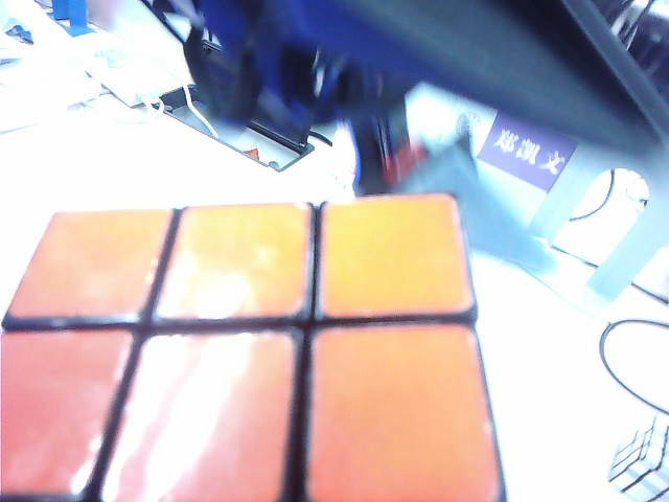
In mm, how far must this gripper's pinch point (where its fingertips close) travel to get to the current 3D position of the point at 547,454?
451

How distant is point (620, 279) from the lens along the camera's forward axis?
0.64 meters

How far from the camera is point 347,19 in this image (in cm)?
9.8

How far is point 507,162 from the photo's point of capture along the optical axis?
2.242 feet

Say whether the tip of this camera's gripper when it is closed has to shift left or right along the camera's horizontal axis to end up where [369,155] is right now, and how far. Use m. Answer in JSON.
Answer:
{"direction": "right", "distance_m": 0.021}

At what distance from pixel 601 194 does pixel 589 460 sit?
537mm

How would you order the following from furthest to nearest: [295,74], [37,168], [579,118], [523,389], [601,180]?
[601,180]
[37,168]
[523,389]
[295,74]
[579,118]

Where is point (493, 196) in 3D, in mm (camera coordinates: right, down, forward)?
(58, -20, 180)

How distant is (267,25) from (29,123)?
0.64 m

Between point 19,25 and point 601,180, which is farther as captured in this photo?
point 601,180

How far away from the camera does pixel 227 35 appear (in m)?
0.17

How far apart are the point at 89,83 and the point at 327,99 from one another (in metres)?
0.69

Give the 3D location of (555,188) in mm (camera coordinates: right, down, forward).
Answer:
(299, -84, 664)

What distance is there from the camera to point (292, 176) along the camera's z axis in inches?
28.14

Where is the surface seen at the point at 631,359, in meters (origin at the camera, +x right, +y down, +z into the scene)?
(0.360, 0.136, 0.590)

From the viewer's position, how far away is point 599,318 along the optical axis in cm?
63.4

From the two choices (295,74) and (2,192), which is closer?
(295,74)

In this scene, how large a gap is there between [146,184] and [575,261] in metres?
0.62

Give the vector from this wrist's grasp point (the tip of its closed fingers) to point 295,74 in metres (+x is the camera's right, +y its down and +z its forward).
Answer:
(-0.006, -0.095, 0.062)

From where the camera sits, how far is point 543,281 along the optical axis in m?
0.66

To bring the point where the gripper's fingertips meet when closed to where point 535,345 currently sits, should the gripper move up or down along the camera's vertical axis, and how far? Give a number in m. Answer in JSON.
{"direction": "down", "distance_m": 0.077}

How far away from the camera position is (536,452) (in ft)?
1.51

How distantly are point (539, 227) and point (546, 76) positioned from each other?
0.65m

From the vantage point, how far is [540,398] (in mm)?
512

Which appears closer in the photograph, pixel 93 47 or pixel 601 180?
pixel 93 47

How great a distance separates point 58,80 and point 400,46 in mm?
749

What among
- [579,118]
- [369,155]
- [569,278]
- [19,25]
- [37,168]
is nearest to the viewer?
[579,118]
